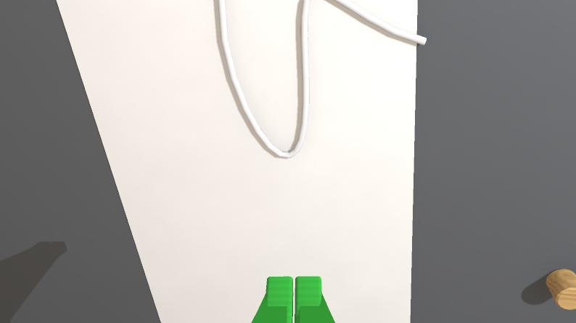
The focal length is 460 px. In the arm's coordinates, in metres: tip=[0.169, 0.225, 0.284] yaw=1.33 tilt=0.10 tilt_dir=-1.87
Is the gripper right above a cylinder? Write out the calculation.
Cylinder: pixel (566, 289)
Going straight down, the gripper lands at: (325, 80)
Offset right in the picture ≈ 0.194 m
Offset up in the picture ≈ -0.162 m
Picture right, in the arm's axes = (cos(yaw), sin(yaw)) = (cos(1.33), sin(1.33)) = (0.238, 0.971)
Picture up, in the arm's axes = (-sin(yaw), cos(yaw)) = (-0.971, 0.238)
Move = offset right × picture right + offset up × picture up = 0.194 × (0.238, 0.971) + (-0.162) × (-0.971, 0.238) = (0.203, 0.150) m
Target = tip + move = (0.169, 0.225) + (0.203, 0.150) = (0.372, 0.375) m
Length of the move = √(0.203² + 0.150²) = 0.252 m
Lined up (within 0.02 m)? 0.252 ≥ 0.02, so no
